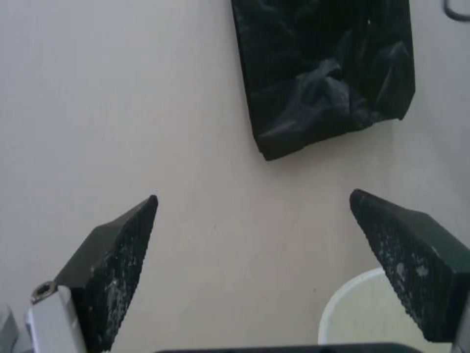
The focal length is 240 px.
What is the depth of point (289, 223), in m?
0.508
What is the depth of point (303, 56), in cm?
42.9
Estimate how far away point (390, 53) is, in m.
0.423
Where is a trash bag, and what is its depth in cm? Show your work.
Position in the image: (328, 65)
Edges: (244, 81), (413, 54)
Apparent size = √((413 − 244)² + (81 − 54)²) = 171 px
Actual size ≈ 30.4 cm
Distance from the camera = focal length × actual size / apparent size = 240 × 30.4 / 171 = 42.7 cm
